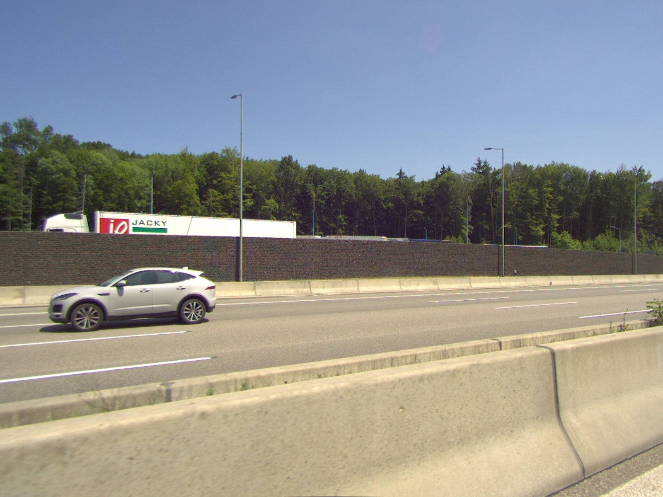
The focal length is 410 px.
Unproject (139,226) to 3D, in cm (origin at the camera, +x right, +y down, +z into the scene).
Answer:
(-1248, -138, 2668)

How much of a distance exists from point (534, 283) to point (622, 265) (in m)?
26.3

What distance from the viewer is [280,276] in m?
28.2

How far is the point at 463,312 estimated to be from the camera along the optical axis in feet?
46.3

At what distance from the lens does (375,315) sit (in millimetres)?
13183

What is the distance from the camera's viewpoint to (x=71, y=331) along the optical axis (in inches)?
404

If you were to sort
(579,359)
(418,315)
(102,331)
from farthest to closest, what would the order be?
(418,315), (102,331), (579,359)

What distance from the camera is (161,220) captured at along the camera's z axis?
27.3 meters

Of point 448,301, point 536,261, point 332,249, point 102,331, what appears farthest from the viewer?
point 536,261

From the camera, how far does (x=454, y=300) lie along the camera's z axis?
60.7 feet

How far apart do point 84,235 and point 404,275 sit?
22175 millimetres

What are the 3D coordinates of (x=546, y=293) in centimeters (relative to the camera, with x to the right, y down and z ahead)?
(1182, 240, 2232)

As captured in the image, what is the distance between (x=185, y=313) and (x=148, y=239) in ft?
45.4

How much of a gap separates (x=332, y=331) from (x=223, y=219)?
2131 centimetres

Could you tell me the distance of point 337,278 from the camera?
85.6 ft

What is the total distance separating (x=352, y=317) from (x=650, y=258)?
61474mm

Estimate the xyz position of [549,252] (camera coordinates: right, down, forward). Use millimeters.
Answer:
(23651, 344, 43937)

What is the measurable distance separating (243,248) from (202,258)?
8.70ft

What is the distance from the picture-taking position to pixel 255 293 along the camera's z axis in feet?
42.7

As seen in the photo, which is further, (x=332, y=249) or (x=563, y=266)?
(x=563, y=266)

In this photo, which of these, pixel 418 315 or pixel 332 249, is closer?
pixel 418 315

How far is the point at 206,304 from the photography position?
40.1ft

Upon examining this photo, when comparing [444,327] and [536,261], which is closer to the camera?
[444,327]
